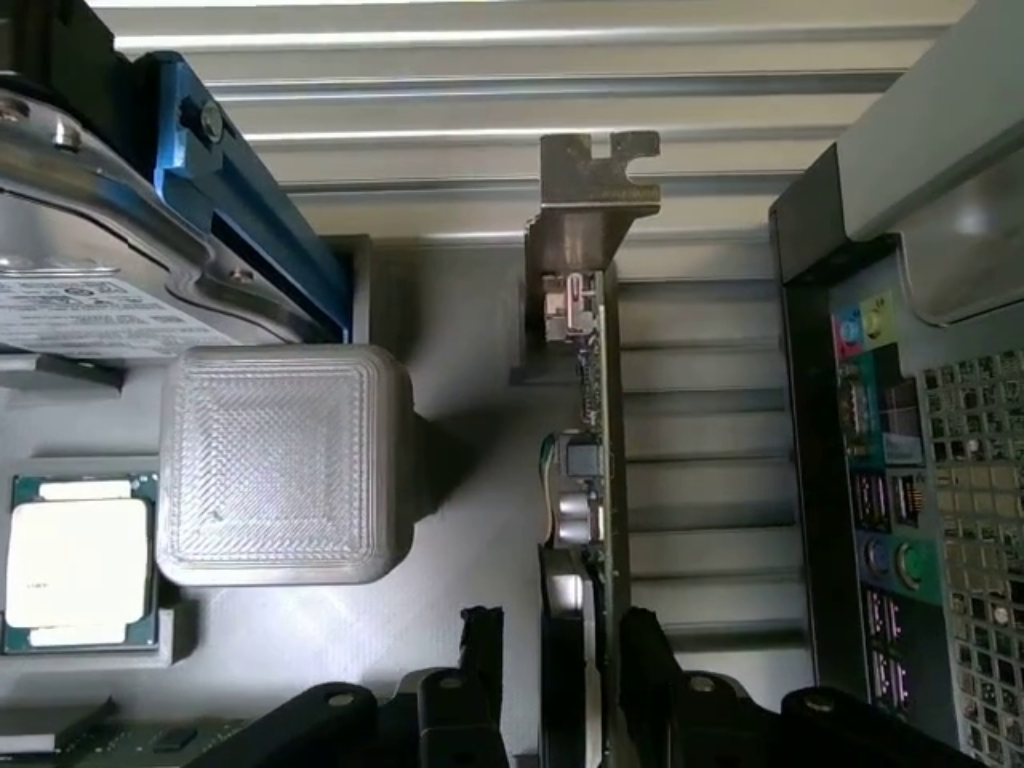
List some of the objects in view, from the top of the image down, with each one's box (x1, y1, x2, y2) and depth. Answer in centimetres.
- hard drive: [0, 0, 352, 362]; 9.5 cm
- computer case: [770, 0, 1024, 766]; 17.0 cm
- clear plastic box: [157, 346, 424, 586]; 7.2 cm
- CPU processor: [3, 472, 158, 654]; 19.0 cm

